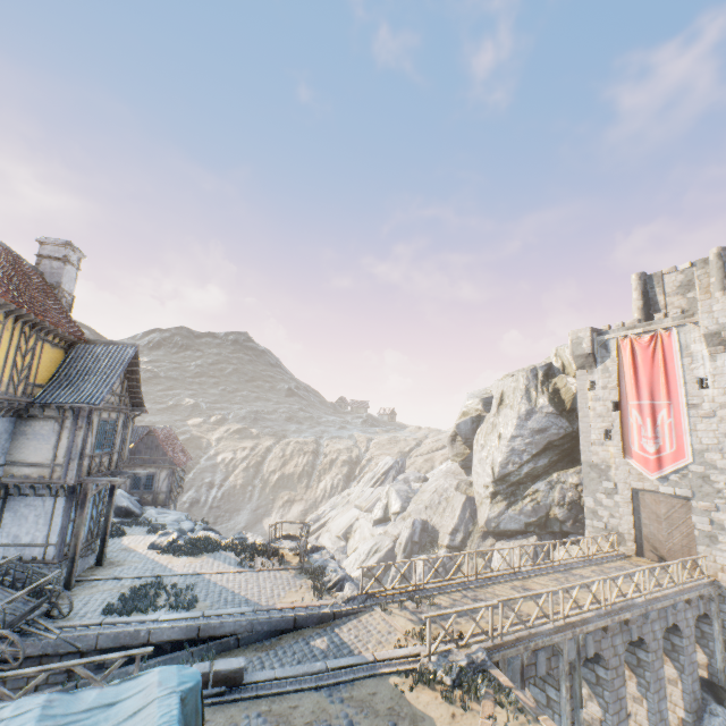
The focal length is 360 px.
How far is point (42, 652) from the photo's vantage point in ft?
34.9

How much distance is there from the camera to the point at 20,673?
25.0 ft

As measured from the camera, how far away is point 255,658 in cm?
1159

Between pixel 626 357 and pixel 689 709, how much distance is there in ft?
58.0

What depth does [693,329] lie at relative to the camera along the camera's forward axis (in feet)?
68.6

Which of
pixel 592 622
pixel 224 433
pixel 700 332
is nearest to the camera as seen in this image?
pixel 592 622

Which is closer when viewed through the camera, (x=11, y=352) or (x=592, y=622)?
(x=11, y=352)

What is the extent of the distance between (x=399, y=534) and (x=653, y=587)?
23.7 m

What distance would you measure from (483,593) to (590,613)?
3.91 metres

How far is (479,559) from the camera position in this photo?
30.6 meters

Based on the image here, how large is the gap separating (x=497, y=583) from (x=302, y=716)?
444 inches

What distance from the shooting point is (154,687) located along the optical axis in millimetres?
4684

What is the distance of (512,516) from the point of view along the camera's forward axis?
2936 centimetres

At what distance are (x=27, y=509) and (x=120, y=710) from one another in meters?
13.9

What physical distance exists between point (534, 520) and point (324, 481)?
37660 mm

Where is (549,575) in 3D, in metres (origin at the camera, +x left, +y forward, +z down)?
(-9.22, 17.94, 10.51)

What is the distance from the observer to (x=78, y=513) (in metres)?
14.3

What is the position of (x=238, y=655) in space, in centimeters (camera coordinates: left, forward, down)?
(405, 1184, 953)

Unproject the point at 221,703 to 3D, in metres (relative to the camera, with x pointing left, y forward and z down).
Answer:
(3.36, 8.65, 8.12)

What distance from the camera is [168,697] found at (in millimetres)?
4531

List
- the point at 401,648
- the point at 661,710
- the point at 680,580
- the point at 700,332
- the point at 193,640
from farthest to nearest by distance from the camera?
the point at 700,332 → the point at 680,580 → the point at 661,710 → the point at 193,640 → the point at 401,648

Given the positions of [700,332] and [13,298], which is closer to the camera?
[13,298]
